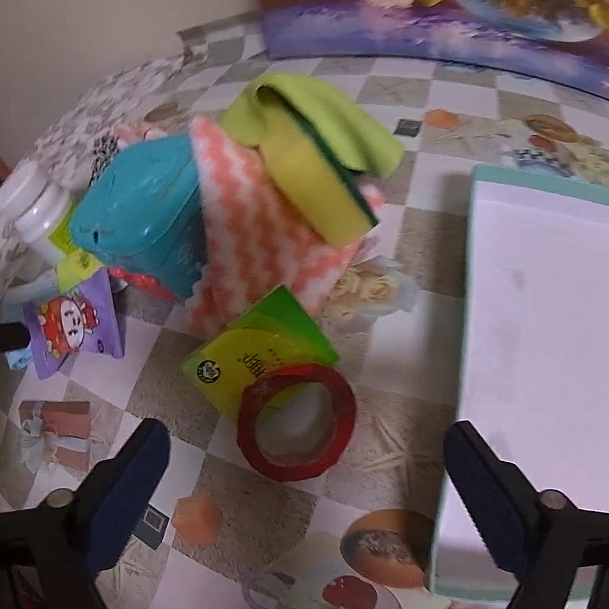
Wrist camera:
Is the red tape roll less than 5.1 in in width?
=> yes
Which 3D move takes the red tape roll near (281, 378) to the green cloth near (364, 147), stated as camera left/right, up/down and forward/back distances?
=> right 1.6 in, up 4.5 in, forward 0.8 in
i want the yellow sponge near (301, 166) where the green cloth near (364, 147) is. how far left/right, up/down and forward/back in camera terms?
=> right 1.3 in, up 0.9 in, forward 1.0 in
